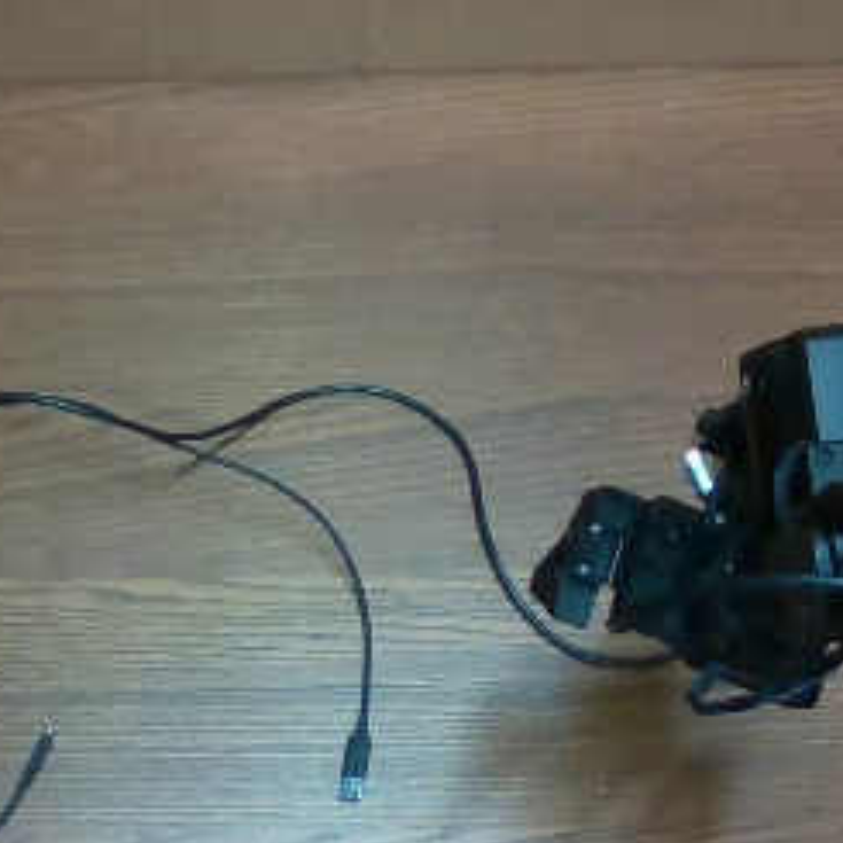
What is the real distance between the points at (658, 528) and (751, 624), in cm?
7.0
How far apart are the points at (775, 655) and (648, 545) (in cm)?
8.2
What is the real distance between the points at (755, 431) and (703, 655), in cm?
11.8
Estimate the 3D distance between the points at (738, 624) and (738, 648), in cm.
2.6
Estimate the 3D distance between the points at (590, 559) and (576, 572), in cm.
1.0
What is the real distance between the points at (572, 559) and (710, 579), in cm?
6.6
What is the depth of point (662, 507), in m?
0.730
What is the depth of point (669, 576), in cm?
72.7
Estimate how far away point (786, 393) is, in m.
0.642
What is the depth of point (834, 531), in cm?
56.9
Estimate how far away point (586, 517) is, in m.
0.742
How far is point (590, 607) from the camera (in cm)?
74.5
